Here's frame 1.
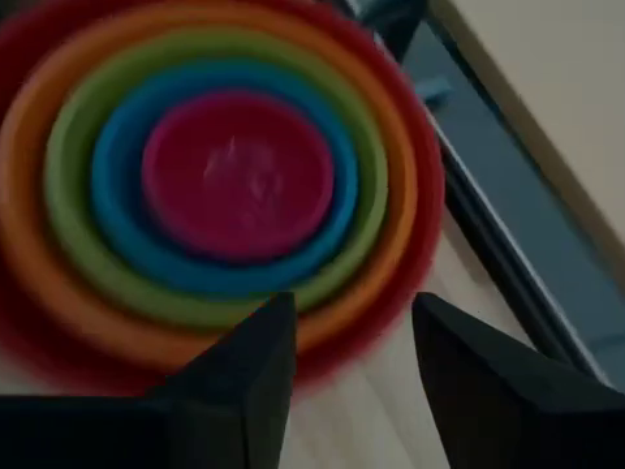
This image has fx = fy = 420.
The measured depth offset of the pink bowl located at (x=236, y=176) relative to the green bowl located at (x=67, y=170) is 42 mm.
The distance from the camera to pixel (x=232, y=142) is 276 mm.
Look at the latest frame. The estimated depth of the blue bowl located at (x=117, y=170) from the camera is 242 mm.
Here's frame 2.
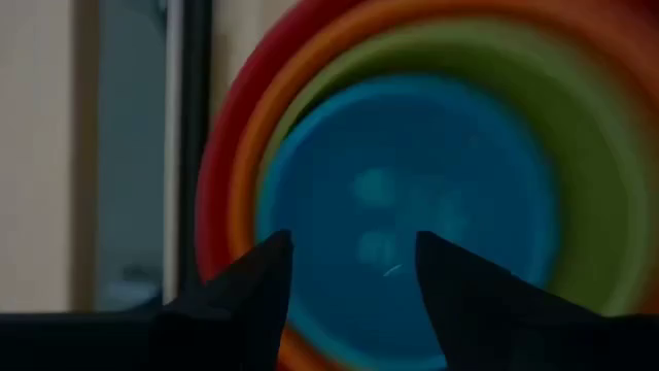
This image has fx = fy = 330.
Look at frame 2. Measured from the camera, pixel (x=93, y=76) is 273 mm away.
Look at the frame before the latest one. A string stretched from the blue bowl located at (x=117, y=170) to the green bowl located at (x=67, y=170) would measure 26 mm.
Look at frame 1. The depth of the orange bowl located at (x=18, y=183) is 210 mm.
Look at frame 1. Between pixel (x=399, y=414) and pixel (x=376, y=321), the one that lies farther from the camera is pixel (x=399, y=414).
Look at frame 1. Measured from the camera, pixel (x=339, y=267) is 229 mm away.
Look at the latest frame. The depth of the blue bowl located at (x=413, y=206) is 200 mm.
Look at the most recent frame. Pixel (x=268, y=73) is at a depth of 159 mm.
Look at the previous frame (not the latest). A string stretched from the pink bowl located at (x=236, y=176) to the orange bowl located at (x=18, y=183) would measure 115 mm.
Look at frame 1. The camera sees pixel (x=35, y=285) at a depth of 194 mm.
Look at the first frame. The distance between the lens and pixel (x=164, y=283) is 220 mm.
